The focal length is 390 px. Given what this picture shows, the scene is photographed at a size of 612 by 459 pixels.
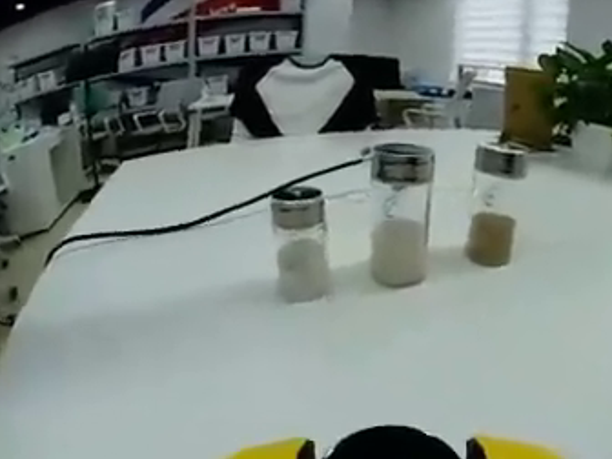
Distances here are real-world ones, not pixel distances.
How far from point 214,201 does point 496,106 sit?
7.416 ft

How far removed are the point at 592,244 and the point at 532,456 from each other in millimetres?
462

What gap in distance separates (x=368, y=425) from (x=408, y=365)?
0.199 feet

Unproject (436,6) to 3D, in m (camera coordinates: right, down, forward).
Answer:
(1.387, -2.762, 3.897)

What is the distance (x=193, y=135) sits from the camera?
3160 mm

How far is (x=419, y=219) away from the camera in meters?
0.32

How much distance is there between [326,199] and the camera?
0.58 m

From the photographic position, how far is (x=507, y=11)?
2.84 meters

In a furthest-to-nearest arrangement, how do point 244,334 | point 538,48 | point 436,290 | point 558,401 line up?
point 538,48 → point 436,290 → point 244,334 → point 558,401

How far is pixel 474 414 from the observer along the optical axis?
0.20 metres

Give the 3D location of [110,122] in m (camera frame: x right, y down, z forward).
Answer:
(-2.342, -1.267, 3.960)

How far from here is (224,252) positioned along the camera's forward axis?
17.05 inches

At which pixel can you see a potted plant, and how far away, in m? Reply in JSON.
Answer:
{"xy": [601, 86], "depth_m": 0.692}

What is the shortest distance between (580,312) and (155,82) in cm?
505.3

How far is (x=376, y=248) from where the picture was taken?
0.34 metres

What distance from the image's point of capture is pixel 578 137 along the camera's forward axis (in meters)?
0.80

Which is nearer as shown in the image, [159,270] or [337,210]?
[159,270]

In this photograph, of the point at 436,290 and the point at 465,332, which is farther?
the point at 436,290

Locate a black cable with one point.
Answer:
[201, 221]
